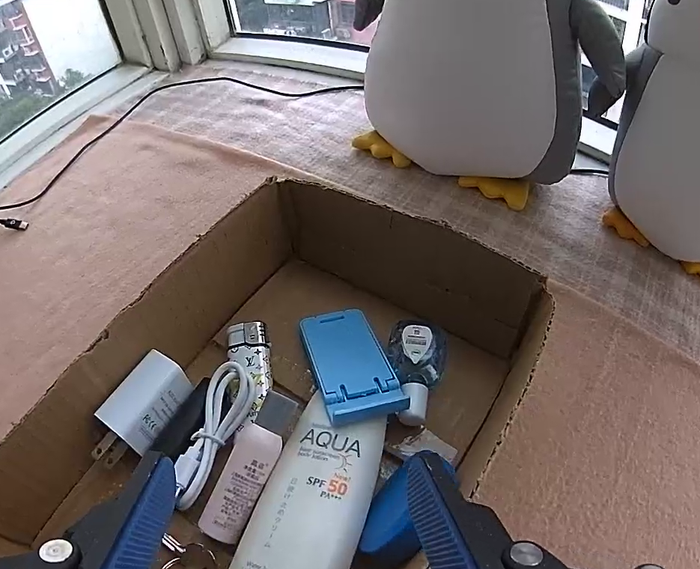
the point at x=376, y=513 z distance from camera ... 17.5cm
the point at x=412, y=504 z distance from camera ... 10.7cm
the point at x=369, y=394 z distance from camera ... 21.0cm
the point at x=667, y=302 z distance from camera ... 27.5cm
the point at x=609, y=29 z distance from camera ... 24.6cm
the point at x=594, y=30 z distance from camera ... 24.9cm
